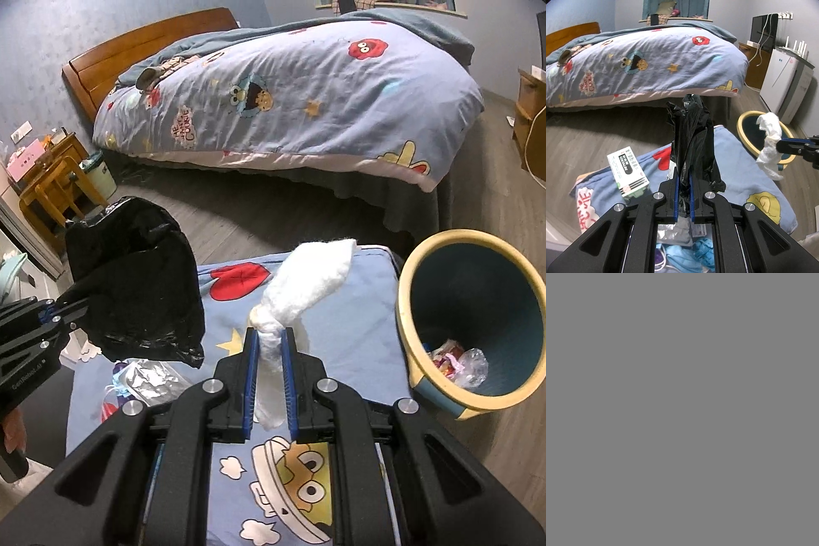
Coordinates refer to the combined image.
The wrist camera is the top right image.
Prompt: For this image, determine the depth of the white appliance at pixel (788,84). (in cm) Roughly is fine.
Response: 64 centimeters.

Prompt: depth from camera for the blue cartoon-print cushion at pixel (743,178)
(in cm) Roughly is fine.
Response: 30 centimeters.

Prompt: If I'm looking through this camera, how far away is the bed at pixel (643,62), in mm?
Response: 498 millimeters.

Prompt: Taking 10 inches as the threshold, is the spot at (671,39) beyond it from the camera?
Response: Yes.

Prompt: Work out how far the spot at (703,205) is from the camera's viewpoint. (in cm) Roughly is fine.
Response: 7 centimeters.

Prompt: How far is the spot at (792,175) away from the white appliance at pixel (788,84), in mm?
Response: 630 millimeters.

